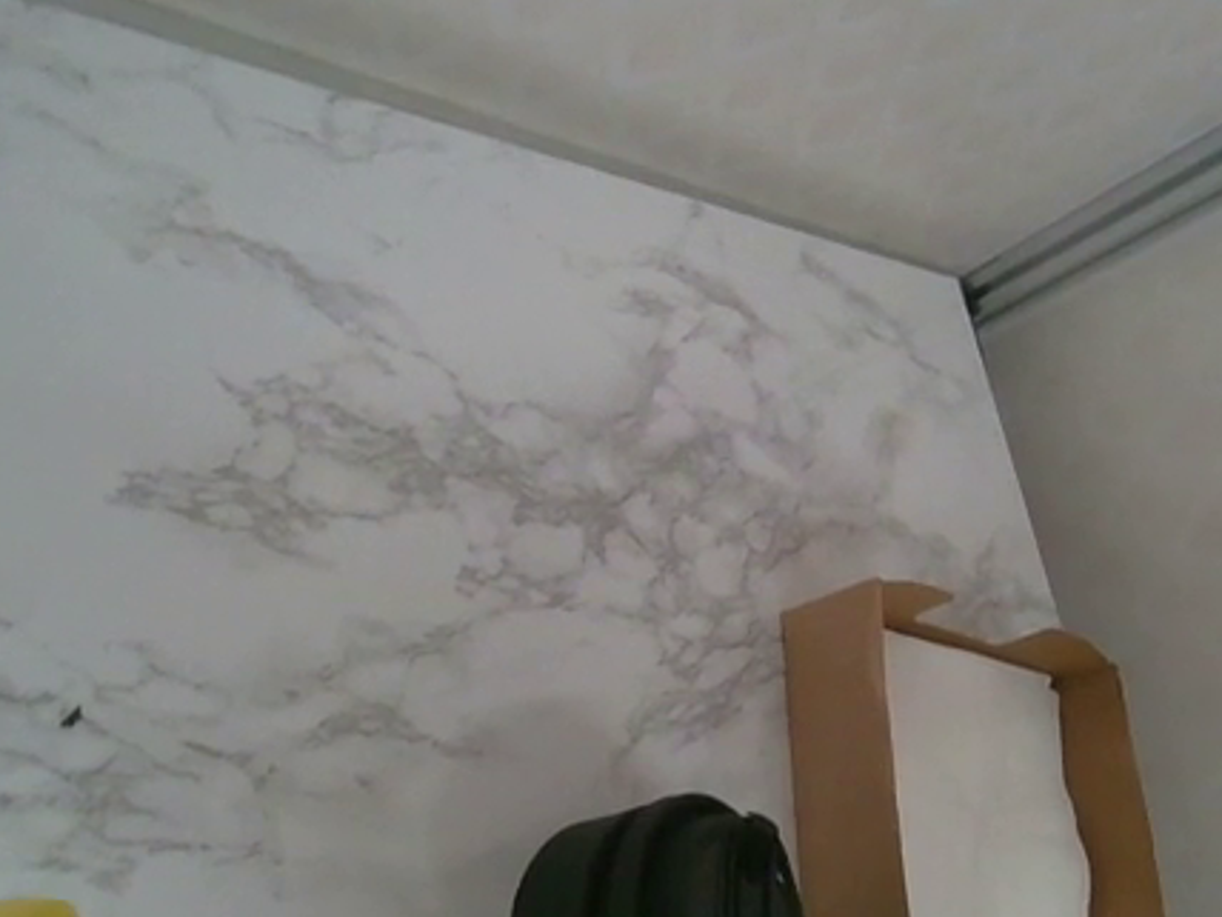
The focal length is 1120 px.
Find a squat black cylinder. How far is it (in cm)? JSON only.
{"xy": [660, 909], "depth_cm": 33.8}
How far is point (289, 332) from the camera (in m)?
0.383
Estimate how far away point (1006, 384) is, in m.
0.800
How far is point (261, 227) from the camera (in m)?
0.388
